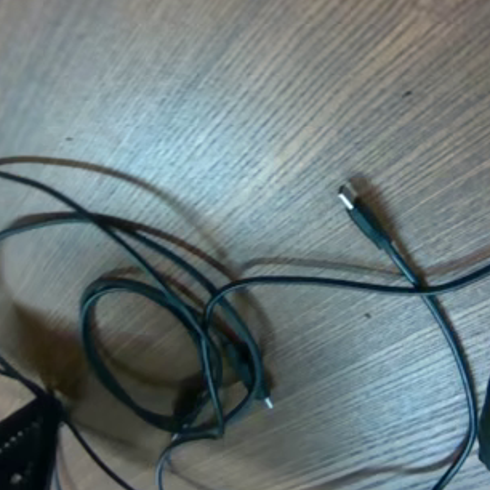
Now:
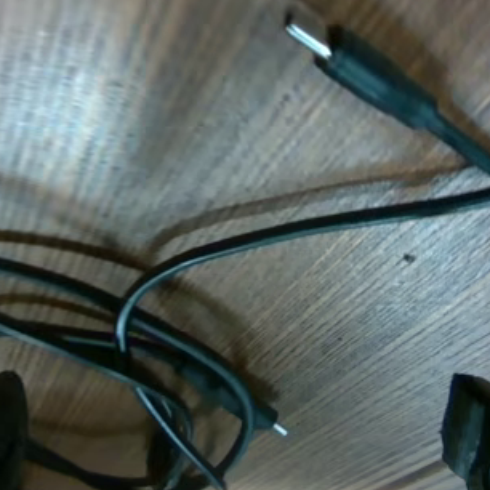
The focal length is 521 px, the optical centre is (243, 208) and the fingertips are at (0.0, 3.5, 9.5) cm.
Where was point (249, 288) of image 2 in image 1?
[282, 307]
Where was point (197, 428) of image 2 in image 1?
[220, 392]
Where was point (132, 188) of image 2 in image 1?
[245, 234]
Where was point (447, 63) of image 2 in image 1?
[401, 226]
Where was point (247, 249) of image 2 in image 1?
[289, 284]
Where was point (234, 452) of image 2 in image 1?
[237, 410]
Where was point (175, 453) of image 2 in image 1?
[196, 407]
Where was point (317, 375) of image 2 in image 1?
[301, 377]
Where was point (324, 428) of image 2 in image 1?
[294, 420]
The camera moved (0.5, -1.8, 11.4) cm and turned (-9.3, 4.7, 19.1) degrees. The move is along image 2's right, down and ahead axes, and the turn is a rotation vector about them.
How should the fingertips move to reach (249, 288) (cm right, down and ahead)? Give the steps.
Same point in image 1: (282, 307)
Lens distortion: small
With the camera's turn undone = (282, 307) rotated by (9.3, -4.7, -19.1) degrees = (255, 212)
Parallax in y = 212 - 288 = -76 px
Pixels from centre = 212 - 208 = 4 px
Depth = (focal length × move down - pixels from centre × move ahead) / parallax = (521 × (-1.8) - 4 × 11.4) / (-76) = (-937.8 - 45.6) / (-76) = -983.4 / (-76) = 12.9 cm
Right of the camera = (x - centre x) × depth / focal length = (249 - 243) × 12.9 / 521 = 0.1 cm
Down from the camera = (y - centre y) × depth / focal length = (288 - 208) × 12.9 / 521 = 2.0 cm
Offset = (right, down, depth) - fingertips = (0.1, 2.0, 12.9) - (0.0, 3.5, 9.5) = (0.1, -1.5, 3.4) cm
Would closing now pinch that exact spot? no
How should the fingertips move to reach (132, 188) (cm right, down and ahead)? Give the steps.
Same point in image 1: (245, 234)
Lens distortion: small
With the camera's turn undone = (245, 234) rotated by (9.3, -4.7, -19.1) degrees = (197, 156)
Parallax in x = 197 - 132 = 65 px
Pixels from centre = 197 - 243 = -46 px
Depth = (focal length × move right - pixels from centre × move ahead) / parallax = (521 × 0.5 - (-46) × 11.4) / 65 = (260.5 - (-524.4)) / 65 = 784.9 / 65 = 12.1 cm
Right of the camera = (x - centre x) × depth / focal length = (132 - 243) × 12.1 / 521 = -2.6 cm
Down from the camera = (y - centre y) × depth / focal length = (188 - 208) × 12.1 / 521 = -0.5 cm
Offset = (right, down, depth) - fingertips = (-2.6, -0.5, 12.1) - (0.0, 3.5, 9.5) = (-2.6, -4.0, 2.6) cm
Would closing now pinch that exact spot? no
